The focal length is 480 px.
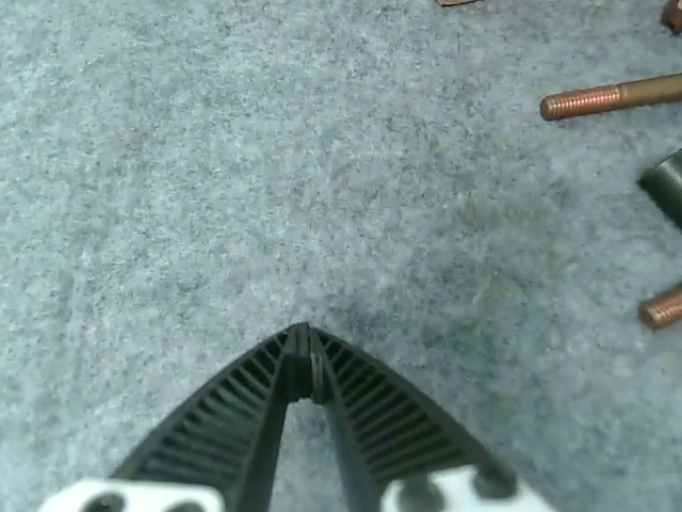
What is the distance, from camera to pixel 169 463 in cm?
8.2

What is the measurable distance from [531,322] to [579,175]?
63mm

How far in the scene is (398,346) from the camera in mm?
162

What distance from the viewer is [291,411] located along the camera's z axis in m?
0.154

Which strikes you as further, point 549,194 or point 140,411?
point 549,194

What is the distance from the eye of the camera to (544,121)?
193mm

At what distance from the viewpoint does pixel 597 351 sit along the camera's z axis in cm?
16.1

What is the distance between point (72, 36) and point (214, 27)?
61 millimetres

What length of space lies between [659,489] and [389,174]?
5.32 inches

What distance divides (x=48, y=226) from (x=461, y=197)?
0.503 ft

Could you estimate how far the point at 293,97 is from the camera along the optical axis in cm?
19.7

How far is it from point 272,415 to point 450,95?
5.94 inches

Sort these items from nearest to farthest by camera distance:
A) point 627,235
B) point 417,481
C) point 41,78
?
1. point 417,481
2. point 627,235
3. point 41,78

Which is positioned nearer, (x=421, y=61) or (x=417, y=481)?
(x=417, y=481)

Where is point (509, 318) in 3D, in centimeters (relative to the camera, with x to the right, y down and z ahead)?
(5.8, 2.1, 16.5)

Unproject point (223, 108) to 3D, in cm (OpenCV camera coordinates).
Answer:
(-4.7, -6.0, 19.5)

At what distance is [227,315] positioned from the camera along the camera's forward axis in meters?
0.166

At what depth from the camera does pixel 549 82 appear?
200mm

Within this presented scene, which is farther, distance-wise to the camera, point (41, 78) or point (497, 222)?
point (41, 78)

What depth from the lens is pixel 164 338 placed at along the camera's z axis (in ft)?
0.534

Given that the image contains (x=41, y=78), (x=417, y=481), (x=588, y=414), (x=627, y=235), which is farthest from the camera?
(x=41, y=78)

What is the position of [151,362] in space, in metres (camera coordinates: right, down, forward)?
(-0.062, 0.035, 0.160)

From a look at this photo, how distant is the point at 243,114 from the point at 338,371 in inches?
4.82
